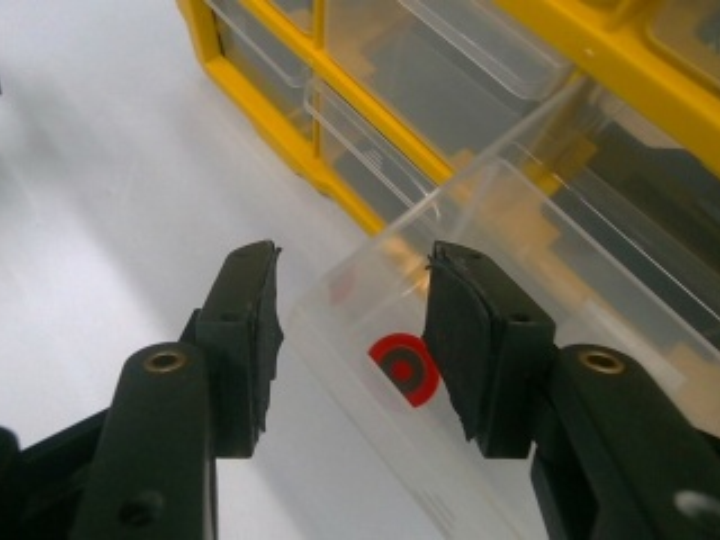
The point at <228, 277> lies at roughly 90 millimetres from the camera.
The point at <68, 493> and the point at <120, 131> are 365 millimetres apart.
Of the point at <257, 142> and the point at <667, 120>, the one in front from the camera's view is the point at <667, 120>.
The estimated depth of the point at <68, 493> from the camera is 59 millimetres.
